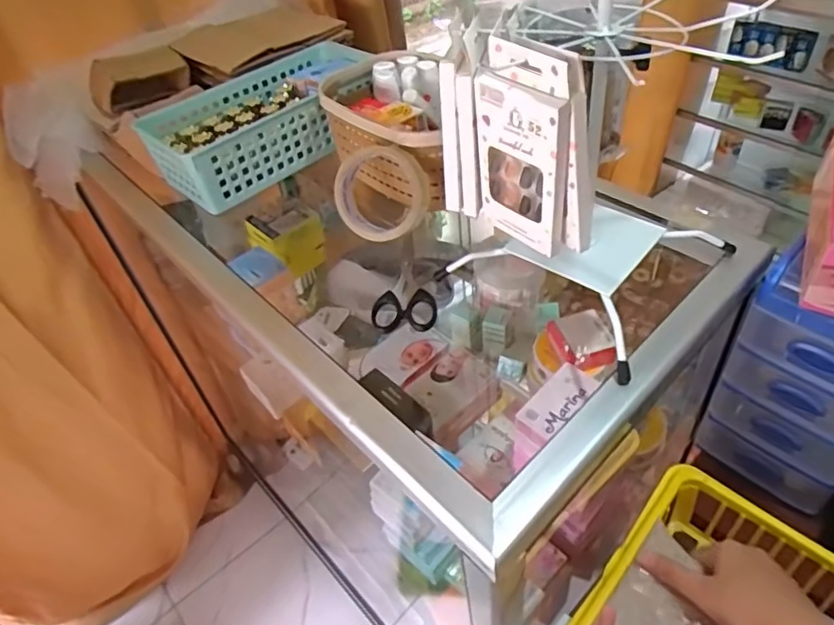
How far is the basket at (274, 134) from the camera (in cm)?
69.6
